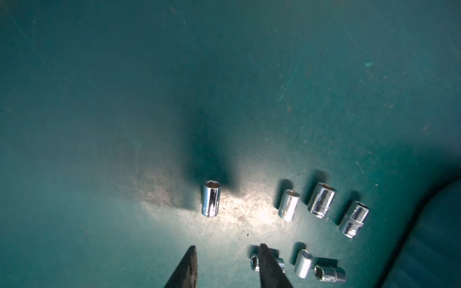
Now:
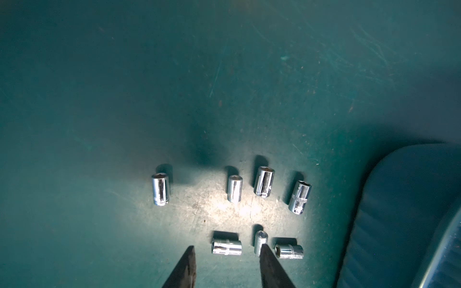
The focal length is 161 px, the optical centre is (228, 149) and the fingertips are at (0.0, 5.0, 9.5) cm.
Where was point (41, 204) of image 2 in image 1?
[79, 203]
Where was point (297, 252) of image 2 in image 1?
[340, 276]
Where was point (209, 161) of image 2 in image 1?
[265, 172]
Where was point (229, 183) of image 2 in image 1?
[283, 198]
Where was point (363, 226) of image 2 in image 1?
[414, 254]
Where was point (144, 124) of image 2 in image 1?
[202, 125]
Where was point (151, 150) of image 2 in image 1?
[205, 154]
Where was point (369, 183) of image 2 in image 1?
[427, 209]
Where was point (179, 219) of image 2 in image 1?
[222, 230]
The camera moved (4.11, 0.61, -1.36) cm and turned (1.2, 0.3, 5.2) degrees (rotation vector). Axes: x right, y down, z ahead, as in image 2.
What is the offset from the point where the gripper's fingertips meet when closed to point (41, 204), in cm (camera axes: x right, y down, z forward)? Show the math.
In image 1: (79, 203)
Lens distortion: small
With the camera's turn undone = (79, 203) rotated by (-1.2, -0.3, -5.2) degrees = (82, 221)
Shift in x = 82 - 41 = 41 px
Pixels from centre = 82 - 228 = -146 px
Depth = (focal length · move right - pixels from centre · move ahead) / shift = (161 · 4.11 - (-146) · (-1.36)) / 41 = (661.71 - 198.56) / 41 = 463.15 / 41 = 11.3 cm
Right of the camera ≈ -13.2 cm
Down from the camera ≈ 3.6 cm
Offset = (right, down, depth) - fingertips = (-13.2, 3.6, 11.3) - (0.0, 5.0, 9.5) = (-13.2, -1.4, 1.8) cm
Between the fingers? no
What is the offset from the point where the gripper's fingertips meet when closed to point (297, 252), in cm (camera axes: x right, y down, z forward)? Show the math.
In image 1: (340, 276)
Lens distortion: small
With the camera's turn undone = (340, 276) rotated by (-1.2, -0.3, -5.2) degrees = (352, 270)
Shift in x = 352 - 297 = 55 px
Pixels from centre = 352 - 228 = 124 px
Depth = (focal length · move right - pixels from centre · move ahead) / shift = (161 · 4.11 - 124 · (-1.36)) / 55 = (661.71 - (-168.64)) / 55 = 830.35 / 55 = 15.1 cm
Right of the camera ≈ 6.5 cm
Down from the camera ≈ 9.1 cm
Offset = (right, down, depth) - fingertips = (6.5, 9.1, 15.1) - (0.0, 5.0, 9.5) = (6.5, 4.1, 5.6) cm
Between the fingers? no
